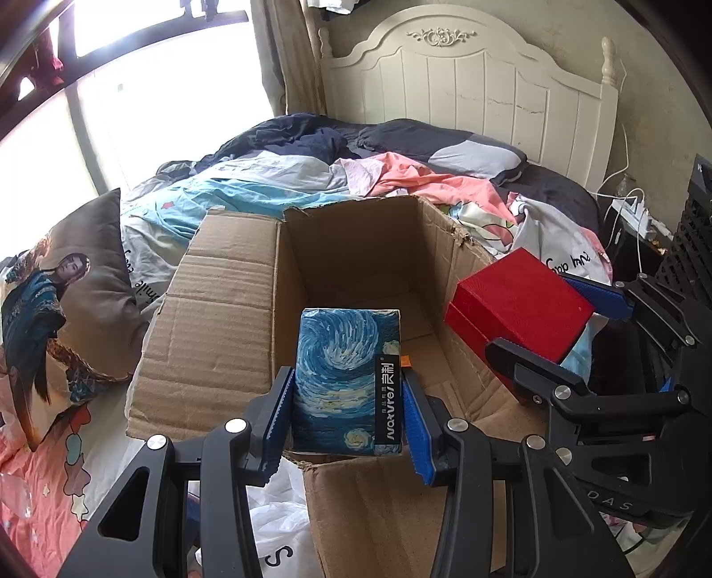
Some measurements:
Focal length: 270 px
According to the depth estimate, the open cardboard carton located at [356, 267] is 34.9 centimeters from the camera.
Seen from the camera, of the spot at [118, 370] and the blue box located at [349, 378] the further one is the spot at [118, 370].
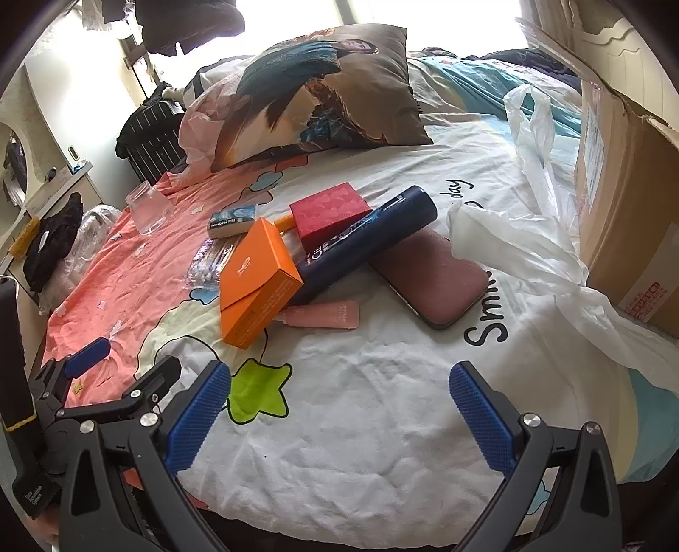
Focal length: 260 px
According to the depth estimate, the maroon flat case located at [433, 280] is 18.4 centimeters from the camera.
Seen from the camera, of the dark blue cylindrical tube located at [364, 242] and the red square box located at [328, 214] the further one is the red square box.
